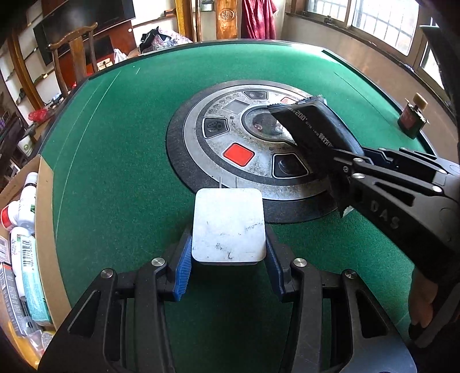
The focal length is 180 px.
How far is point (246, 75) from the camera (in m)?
0.264
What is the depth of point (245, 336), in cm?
9.0
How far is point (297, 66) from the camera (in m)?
0.305
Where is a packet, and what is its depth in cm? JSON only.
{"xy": [313, 129], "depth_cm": 14.1}
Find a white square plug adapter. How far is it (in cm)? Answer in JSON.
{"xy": [228, 225], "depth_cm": 10.7}
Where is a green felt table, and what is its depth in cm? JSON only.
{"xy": [115, 143], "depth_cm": 18.4}
